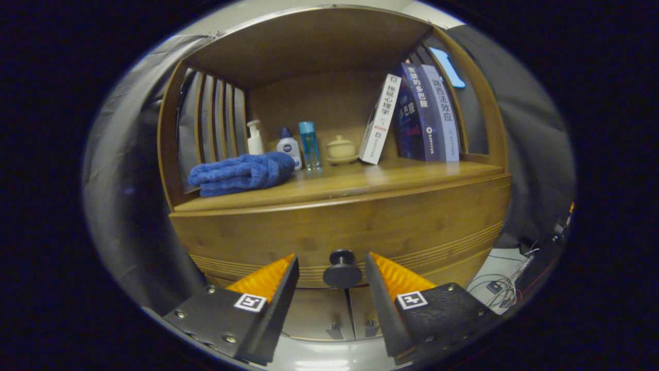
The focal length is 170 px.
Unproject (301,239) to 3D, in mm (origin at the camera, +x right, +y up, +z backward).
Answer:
(-33, -55, -166)

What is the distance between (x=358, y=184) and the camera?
18.2 centimetres

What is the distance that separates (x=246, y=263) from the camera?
0.580ft

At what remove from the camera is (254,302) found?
0.195ft

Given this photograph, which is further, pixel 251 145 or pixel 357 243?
pixel 251 145

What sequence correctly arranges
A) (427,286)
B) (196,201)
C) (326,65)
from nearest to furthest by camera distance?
(427,286) < (196,201) < (326,65)

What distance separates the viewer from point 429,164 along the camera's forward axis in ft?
0.856

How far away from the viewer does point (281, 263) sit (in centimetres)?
12.6

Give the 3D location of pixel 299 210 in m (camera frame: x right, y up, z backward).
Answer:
(-0.032, -0.020, -0.159)

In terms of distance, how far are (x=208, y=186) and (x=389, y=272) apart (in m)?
0.294

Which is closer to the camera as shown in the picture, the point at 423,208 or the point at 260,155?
the point at 423,208

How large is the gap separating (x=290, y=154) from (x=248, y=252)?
336 millimetres

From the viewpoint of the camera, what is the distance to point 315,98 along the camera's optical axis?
1.489ft

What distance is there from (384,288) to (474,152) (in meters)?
0.339

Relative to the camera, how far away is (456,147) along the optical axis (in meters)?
0.255

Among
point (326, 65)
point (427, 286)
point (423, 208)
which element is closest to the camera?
point (427, 286)

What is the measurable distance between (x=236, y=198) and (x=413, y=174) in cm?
23.8

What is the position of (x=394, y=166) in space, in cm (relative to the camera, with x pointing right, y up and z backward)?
(11.1, 5.4, -28.8)

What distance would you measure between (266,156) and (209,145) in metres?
0.199

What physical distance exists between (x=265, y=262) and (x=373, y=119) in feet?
1.210

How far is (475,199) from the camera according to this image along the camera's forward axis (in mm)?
153

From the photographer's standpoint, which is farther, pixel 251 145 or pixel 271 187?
pixel 251 145

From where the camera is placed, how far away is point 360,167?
0.327m
